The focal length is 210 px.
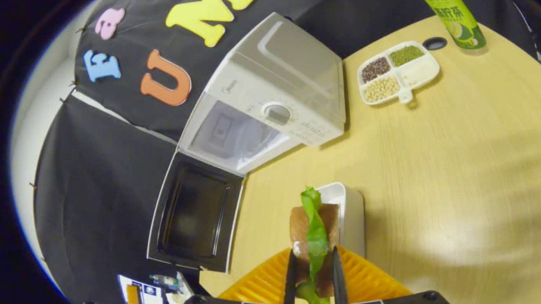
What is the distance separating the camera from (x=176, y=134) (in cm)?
110.5

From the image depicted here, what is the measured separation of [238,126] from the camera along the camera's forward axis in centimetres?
71.6

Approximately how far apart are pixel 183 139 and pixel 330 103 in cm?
37.4

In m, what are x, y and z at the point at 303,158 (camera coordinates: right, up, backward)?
(0.069, -0.015, -0.425)

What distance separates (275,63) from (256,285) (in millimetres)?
307

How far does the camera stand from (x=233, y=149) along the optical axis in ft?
2.173

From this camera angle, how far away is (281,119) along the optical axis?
0.299 metres

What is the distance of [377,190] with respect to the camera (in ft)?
0.774

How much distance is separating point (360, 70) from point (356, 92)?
0.213 feet

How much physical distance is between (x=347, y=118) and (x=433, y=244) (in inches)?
11.40

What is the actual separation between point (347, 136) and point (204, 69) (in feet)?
2.104

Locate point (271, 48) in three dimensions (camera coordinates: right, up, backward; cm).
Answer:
(-0.6, 19.5, -29.6)

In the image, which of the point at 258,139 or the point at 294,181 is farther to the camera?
the point at 258,139

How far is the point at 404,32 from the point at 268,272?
1.821 feet

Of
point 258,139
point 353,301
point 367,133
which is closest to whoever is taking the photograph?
point 353,301

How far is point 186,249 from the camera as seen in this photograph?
0.472 meters

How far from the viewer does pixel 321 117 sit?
299 millimetres

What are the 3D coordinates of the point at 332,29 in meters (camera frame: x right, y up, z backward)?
(0.160, 0.422, -0.479)

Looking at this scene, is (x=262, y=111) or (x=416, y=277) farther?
(x=262, y=111)

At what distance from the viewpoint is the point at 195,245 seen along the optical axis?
0.490 metres

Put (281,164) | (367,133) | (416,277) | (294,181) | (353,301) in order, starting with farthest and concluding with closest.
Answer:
(281,164) > (294,181) > (367,133) > (416,277) > (353,301)

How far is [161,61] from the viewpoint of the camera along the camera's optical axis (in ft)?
2.224

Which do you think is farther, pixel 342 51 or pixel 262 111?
pixel 342 51
